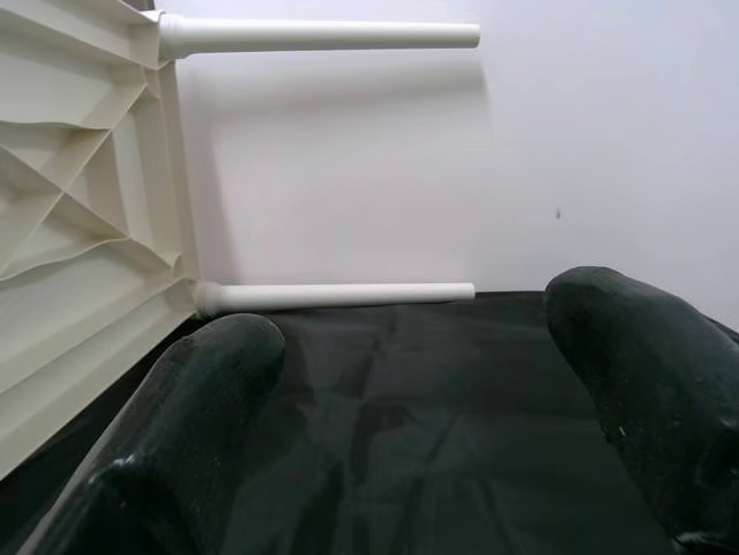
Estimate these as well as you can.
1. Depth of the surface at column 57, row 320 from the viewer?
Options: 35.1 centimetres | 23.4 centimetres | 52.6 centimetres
35.1 centimetres
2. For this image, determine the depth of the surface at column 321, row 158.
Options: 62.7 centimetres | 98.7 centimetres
62.7 centimetres
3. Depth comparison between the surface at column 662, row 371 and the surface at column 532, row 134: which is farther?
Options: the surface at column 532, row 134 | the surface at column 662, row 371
the surface at column 532, row 134
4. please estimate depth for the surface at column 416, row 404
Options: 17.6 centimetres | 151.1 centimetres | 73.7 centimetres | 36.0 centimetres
36.0 centimetres
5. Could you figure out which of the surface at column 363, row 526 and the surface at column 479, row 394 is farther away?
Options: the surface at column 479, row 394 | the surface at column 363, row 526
the surface at column 479, row 394
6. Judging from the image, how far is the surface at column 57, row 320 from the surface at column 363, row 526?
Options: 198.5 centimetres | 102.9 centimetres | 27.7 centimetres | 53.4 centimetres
27.7 centimetres
